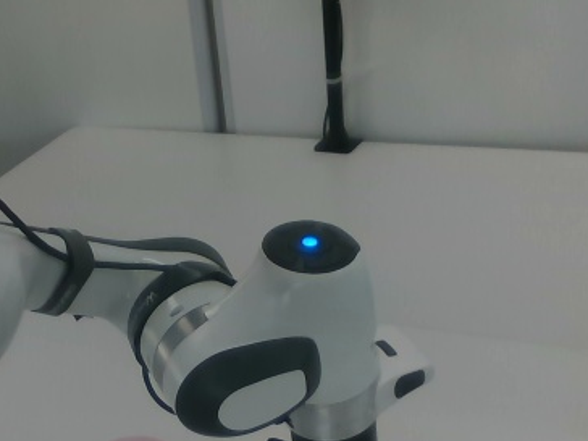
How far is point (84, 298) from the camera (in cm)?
74.6
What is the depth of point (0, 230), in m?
0.648
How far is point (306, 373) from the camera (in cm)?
71.0
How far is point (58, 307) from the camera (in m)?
0.739
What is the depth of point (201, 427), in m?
0.718
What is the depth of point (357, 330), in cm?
72.1
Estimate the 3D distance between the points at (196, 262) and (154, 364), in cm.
9.1
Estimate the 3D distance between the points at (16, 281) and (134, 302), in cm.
16.8
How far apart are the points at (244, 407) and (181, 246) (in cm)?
15.1
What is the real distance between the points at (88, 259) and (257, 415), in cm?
17.0
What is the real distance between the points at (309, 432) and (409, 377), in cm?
9.4
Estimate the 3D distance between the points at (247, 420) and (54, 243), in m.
0.190
